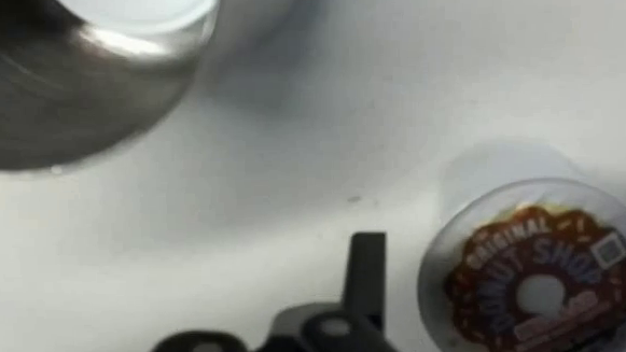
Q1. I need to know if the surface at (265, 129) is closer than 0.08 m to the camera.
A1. no

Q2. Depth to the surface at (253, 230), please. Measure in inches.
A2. 8.2 in

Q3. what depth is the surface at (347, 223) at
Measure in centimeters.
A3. 20.5 cm

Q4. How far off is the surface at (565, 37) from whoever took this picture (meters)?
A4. 0.183 m

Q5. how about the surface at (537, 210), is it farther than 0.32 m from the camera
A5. no

